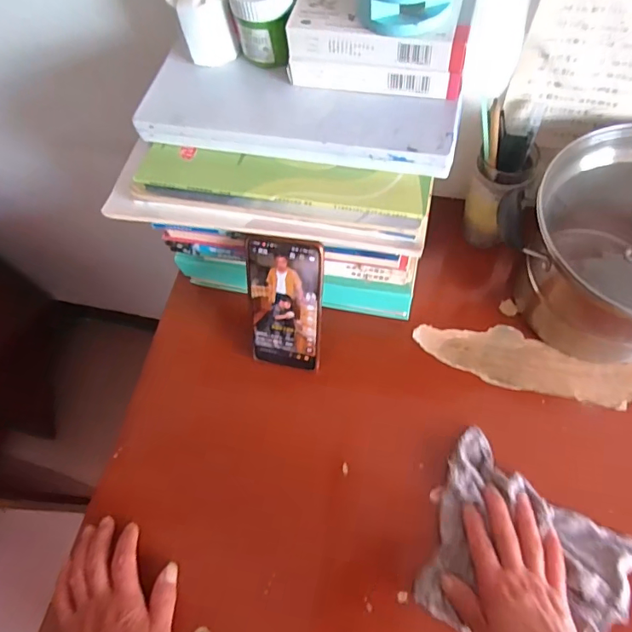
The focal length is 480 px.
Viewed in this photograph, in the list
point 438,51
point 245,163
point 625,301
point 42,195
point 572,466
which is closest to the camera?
point 438,51

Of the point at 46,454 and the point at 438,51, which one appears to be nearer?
the point at 438,51

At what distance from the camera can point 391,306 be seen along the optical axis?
1.823 feet

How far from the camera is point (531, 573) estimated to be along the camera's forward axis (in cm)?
42.1

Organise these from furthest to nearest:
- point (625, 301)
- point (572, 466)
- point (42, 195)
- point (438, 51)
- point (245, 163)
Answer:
point (42, 195)
point (625, 301)
point (572, 466)
point (245, 163)
point (438, 51)

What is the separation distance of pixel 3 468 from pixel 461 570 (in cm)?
147.1

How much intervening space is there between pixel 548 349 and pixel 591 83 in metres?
0.27

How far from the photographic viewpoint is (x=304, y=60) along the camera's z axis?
40.6cm

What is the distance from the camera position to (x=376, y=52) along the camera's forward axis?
38.6 cm

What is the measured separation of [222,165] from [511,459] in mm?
400

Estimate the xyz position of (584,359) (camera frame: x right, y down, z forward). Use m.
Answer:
(0.299, 0.047, 0.529)

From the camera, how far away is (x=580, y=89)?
0.45 meters

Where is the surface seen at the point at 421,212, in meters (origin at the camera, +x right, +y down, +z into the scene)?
(0.085, -0.084, 0.384)

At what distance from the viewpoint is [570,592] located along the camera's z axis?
16.76 inches

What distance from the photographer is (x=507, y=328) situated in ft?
1.80

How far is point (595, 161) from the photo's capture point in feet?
1.44

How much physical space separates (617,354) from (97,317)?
4.967 feet

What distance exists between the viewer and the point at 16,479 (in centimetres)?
147.2

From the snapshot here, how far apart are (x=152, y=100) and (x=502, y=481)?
492 millimetres

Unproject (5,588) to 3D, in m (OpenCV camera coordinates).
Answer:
(-0.858, 0.751, 1.354)

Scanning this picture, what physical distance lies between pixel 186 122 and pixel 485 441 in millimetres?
428

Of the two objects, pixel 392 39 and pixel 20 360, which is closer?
pixel 392 39

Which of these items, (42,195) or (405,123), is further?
(42,195)
